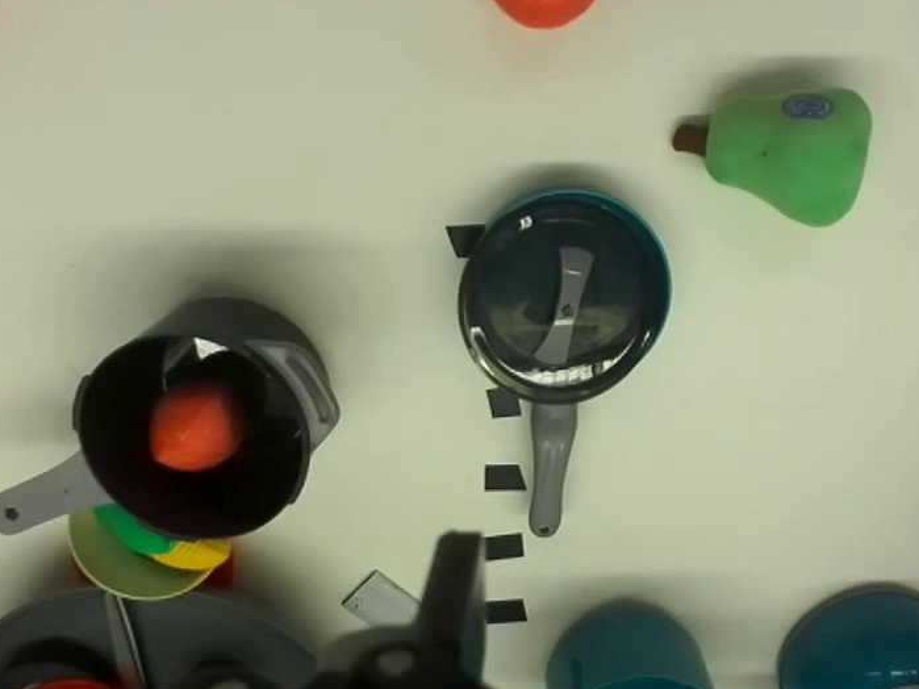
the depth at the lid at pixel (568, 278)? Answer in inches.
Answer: 20.4 inches
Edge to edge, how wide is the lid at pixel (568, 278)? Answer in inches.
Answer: 4.6 inches
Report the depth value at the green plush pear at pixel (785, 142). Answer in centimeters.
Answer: 47.7 centimeters
